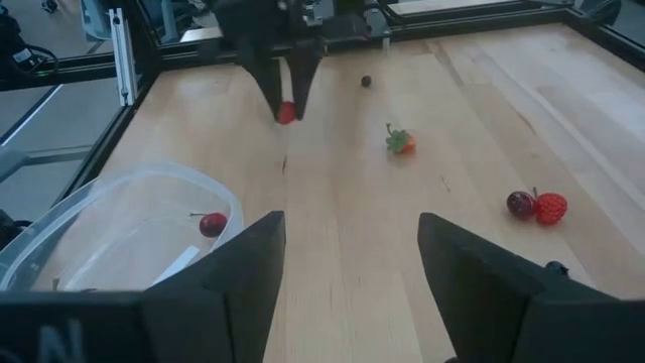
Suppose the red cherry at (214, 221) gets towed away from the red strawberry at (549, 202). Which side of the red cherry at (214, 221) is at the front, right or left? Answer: left
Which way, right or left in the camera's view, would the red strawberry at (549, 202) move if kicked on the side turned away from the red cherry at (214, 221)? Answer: left
